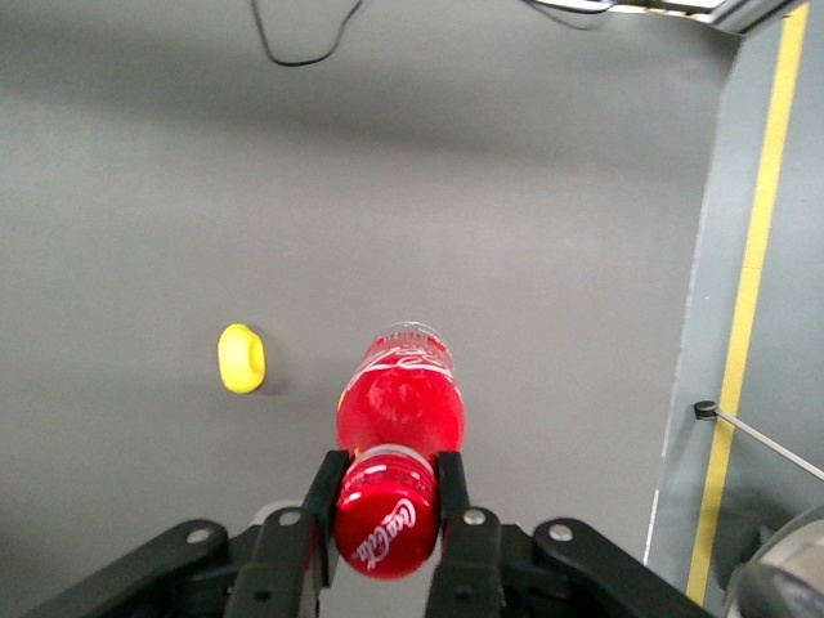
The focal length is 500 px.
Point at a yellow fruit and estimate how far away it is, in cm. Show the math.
Position in the image: (241, 357)
Endpoints: (238, 324), (245, 393)
Size in the image = sqrt((245 - 238)**2 + (393 - 324)**2) = 69 px
Physical size ~ 8.4 cm
Depth = focal length * physical size / size in the image = 500 * 8.4 / 69 = 60.9 cm
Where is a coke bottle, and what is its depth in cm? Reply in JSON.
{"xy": [399, 399], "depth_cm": 16.7}
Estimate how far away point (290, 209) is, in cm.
61.7
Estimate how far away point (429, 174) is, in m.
0.618
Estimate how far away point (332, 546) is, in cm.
12.5
